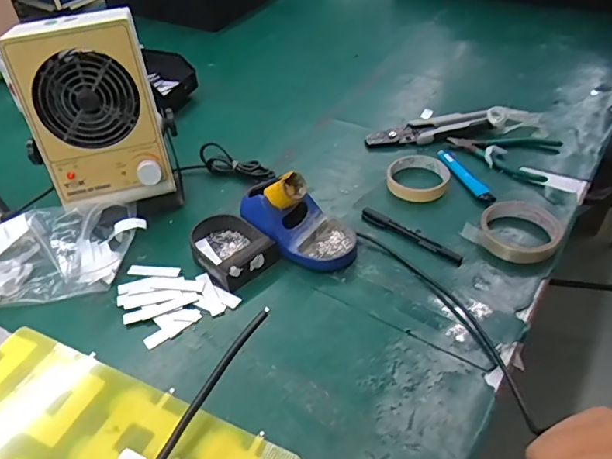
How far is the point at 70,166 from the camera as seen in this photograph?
1.908 feet

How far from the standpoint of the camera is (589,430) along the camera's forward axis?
0.23 metres

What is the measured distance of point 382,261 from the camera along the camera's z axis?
0.59 metres

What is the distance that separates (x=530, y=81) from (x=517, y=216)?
376mm

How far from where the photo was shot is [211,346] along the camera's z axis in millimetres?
514

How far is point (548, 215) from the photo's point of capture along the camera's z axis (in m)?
0.60

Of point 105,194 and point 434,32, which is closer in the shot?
point 105,194

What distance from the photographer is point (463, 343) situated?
1.646ft

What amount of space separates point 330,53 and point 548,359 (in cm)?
97.0

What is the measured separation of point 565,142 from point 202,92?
23.48 inches

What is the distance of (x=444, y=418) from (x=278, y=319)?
0.19m

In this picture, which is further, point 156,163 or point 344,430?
point 156,163

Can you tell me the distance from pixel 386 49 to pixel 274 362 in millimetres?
700

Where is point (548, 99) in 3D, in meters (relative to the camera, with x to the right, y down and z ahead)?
(0.396, -0.213, 0.838)

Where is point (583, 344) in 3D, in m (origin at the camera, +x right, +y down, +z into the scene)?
(0.712, 0.296, 1.318)

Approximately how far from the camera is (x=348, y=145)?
753mm

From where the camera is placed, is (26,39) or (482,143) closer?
(26,39)

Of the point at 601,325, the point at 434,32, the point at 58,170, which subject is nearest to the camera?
the point at 58,170

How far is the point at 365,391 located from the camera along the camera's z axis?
0.47 m

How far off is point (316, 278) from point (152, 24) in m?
0.79

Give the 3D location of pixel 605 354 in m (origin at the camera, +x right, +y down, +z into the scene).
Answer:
(0.764, 0.320, 1.313)

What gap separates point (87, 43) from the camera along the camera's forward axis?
20.82 inches

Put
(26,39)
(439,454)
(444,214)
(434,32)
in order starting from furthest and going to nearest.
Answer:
(434,32), (444,214), (26,39), (439,454)
